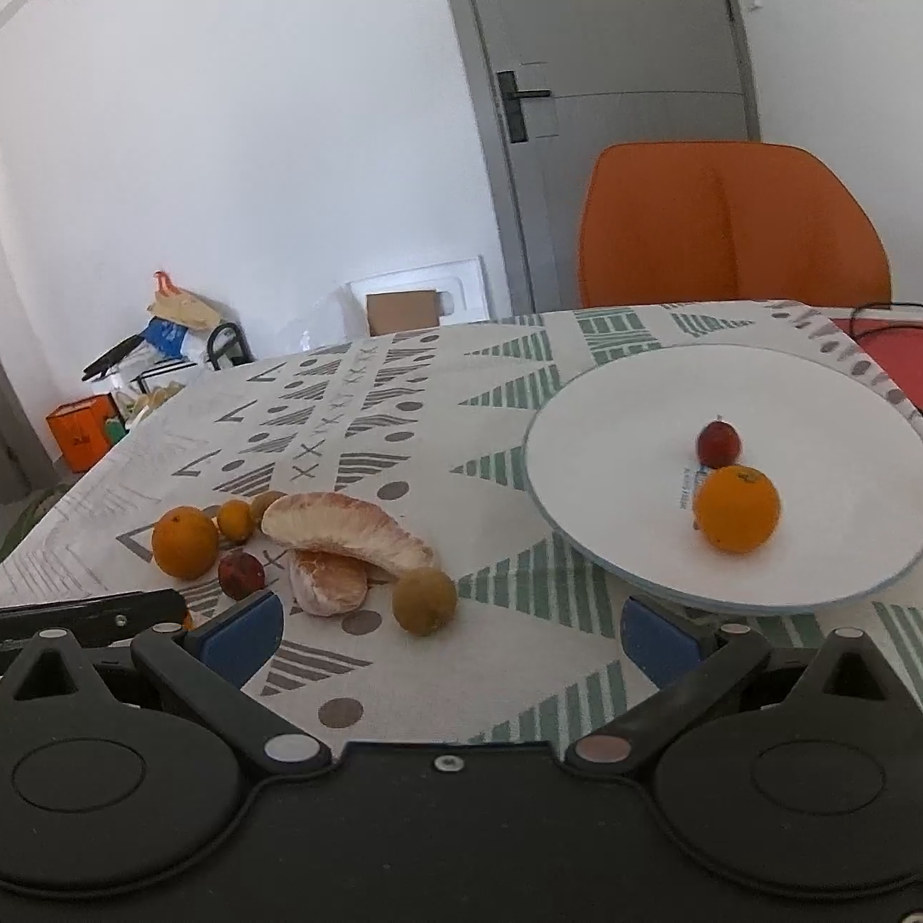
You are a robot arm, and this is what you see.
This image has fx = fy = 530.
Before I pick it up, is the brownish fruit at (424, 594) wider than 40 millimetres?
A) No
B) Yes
A)
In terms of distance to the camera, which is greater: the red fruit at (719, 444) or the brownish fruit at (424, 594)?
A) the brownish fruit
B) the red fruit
B)
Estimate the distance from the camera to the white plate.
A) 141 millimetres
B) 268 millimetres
B)
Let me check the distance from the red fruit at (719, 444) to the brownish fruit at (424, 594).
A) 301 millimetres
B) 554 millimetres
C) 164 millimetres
C)
